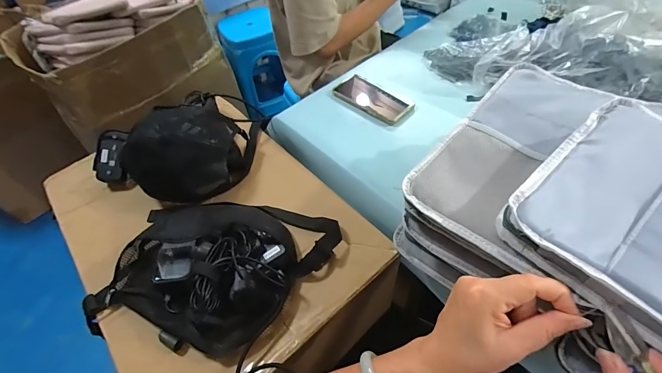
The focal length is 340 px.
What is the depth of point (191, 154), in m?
0.573
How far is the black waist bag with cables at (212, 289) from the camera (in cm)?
50.9
